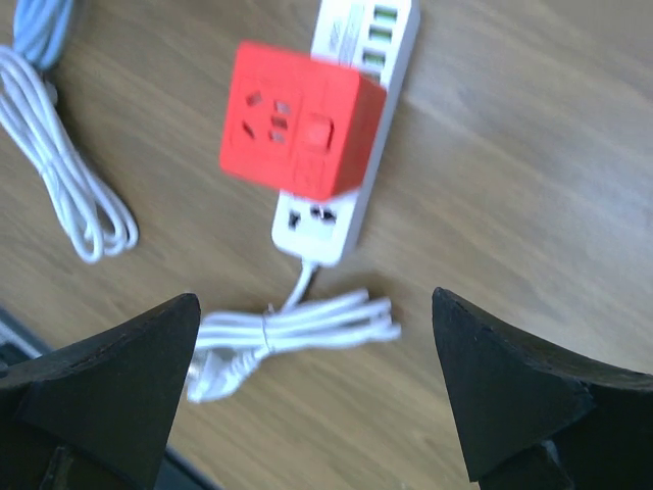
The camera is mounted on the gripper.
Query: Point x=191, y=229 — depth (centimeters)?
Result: It's about 31 cm away.
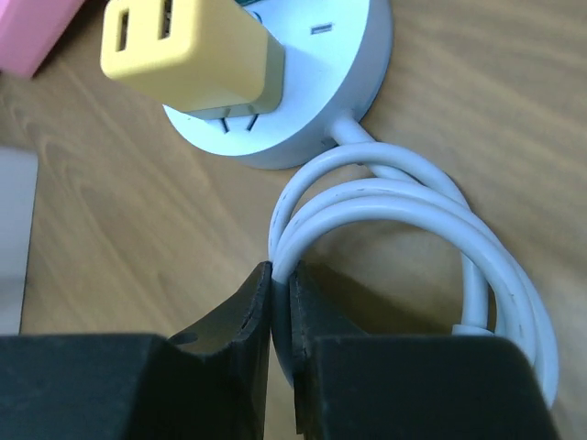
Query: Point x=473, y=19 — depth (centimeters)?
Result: It's about 12 cm away.
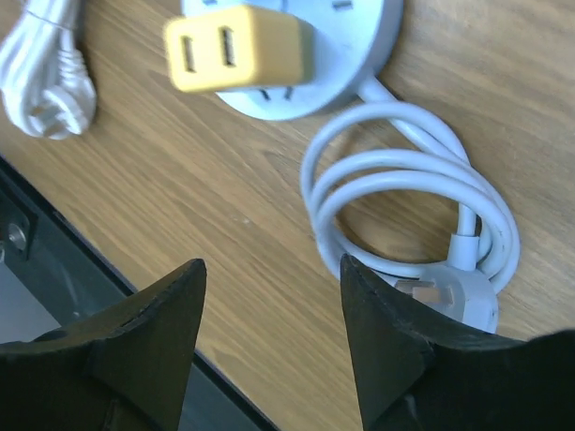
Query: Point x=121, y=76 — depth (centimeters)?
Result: It's about 25 cm away.
